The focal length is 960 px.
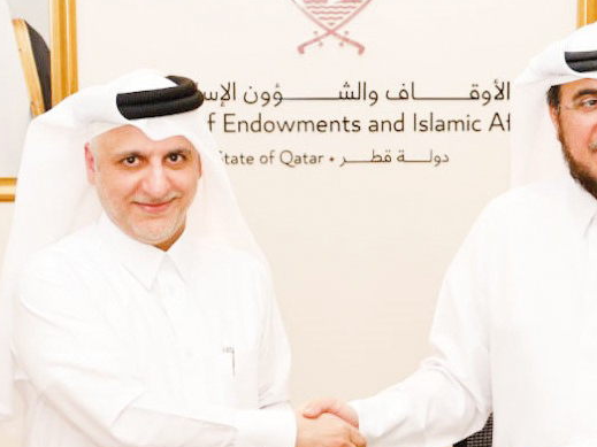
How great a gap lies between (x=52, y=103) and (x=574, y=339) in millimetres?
2000

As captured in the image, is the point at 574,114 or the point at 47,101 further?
the point at 47,101

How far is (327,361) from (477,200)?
782 mm

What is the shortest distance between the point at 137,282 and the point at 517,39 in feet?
5.69

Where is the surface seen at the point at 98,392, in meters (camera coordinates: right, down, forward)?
(-0.42, 0.36, 2.08)

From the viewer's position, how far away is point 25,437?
2.32 m

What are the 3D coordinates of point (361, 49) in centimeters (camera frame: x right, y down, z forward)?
(22, -60, 331)

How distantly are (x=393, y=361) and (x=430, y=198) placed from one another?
597mm

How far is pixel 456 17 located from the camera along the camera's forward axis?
330cm

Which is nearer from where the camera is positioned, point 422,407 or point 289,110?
point 422,407

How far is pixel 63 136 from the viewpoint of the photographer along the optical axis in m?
2.29

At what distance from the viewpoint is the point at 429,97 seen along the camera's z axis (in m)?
3.33

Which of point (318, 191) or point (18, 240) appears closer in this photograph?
point (18, 240)

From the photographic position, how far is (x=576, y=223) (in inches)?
86.2

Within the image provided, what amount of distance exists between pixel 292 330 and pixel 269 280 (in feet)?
3.34

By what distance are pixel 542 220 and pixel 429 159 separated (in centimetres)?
113

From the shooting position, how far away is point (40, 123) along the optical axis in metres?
2.27

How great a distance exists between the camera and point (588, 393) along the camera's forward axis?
2.05m

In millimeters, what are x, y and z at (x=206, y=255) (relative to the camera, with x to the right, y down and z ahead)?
(-221, 78, 2341)

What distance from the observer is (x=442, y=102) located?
333 cm

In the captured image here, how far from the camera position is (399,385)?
2374mm
